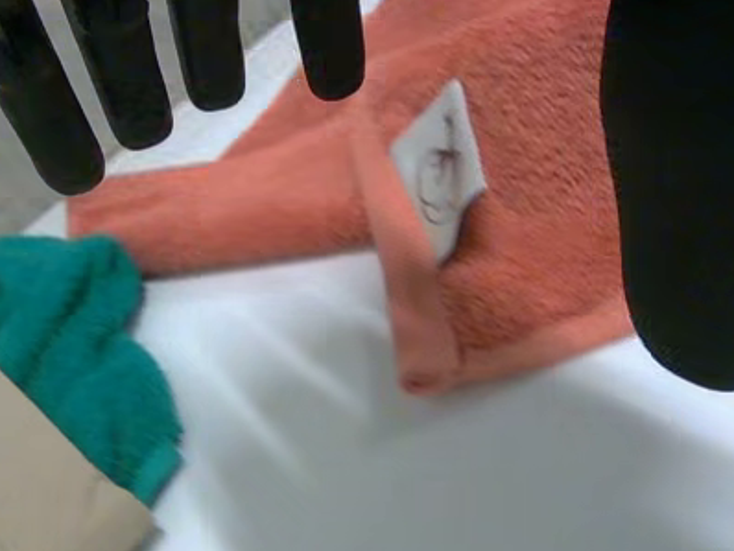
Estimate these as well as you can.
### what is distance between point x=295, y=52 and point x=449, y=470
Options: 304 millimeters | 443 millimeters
443 millimeters

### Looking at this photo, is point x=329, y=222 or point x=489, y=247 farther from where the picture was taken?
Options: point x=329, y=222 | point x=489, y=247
point x=329, y=222

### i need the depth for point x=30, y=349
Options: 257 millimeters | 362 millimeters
257 millimeters

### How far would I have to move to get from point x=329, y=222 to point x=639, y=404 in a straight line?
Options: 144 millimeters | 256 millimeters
144 millimeters

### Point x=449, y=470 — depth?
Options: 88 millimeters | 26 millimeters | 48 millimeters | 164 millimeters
164 millimeters

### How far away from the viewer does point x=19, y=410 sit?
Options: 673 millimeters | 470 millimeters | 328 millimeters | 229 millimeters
229 millimeters

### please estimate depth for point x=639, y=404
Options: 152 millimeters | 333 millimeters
152 millimeters

